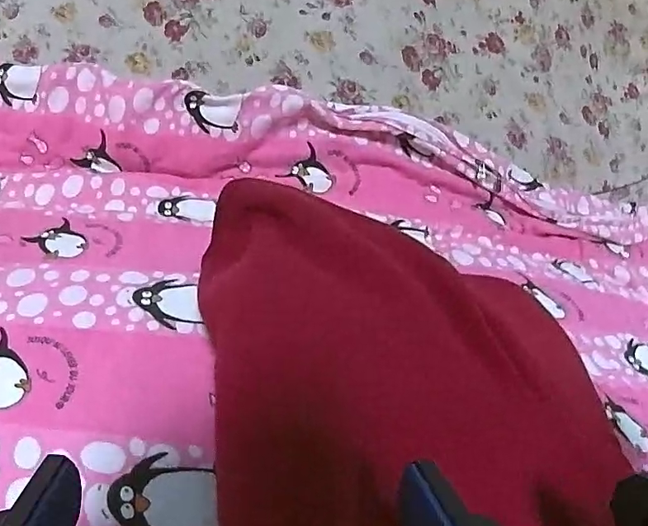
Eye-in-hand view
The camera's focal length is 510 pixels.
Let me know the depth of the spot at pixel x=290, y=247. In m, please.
approx. 0.240 m

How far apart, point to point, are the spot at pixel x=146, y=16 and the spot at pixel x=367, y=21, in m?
approx. 0.215 m

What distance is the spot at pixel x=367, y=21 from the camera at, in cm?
approx. 47.9 cm

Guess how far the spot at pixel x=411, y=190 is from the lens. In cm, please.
approx. 47.5 cm

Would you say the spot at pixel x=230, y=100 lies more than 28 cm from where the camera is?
yep

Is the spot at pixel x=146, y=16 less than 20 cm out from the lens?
nope

